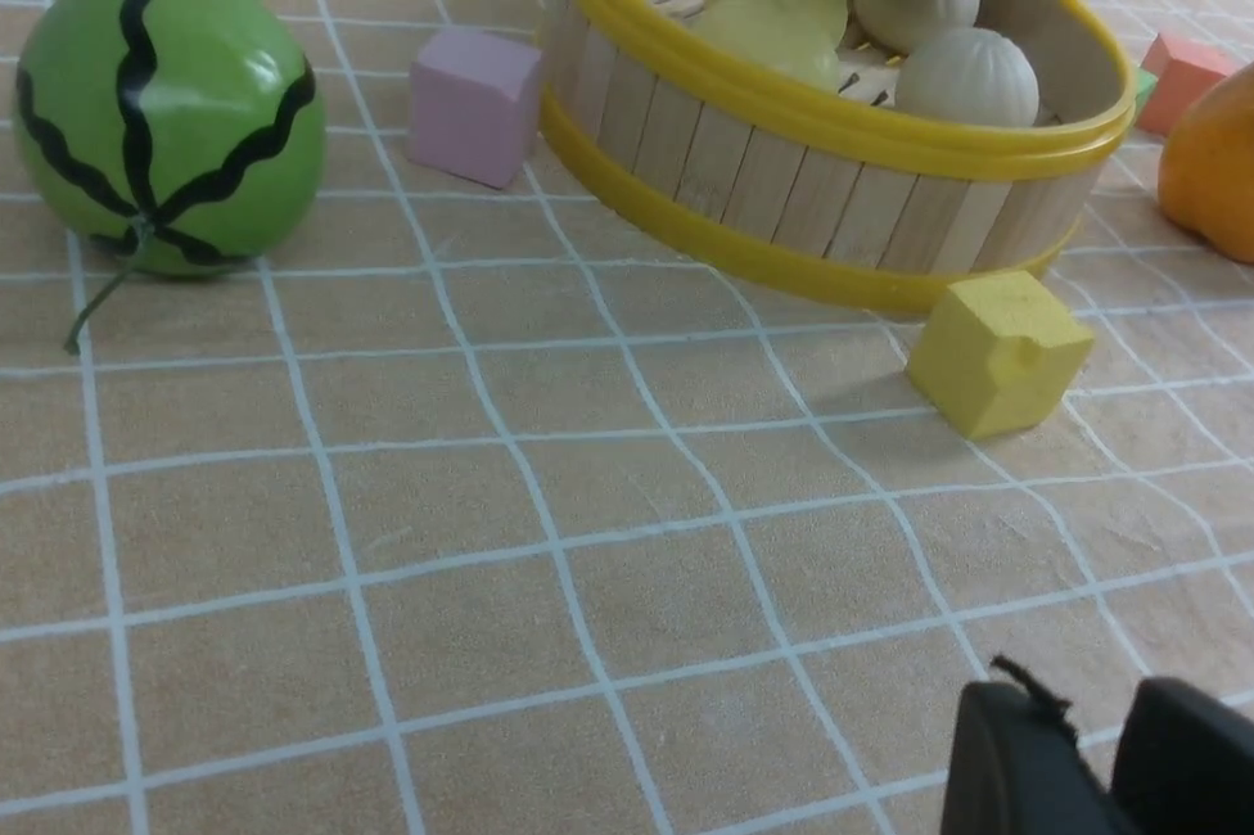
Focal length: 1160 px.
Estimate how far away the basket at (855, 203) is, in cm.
37.9
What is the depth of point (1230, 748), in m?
0.10
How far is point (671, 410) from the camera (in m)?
0.32
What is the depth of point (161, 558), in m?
0.24
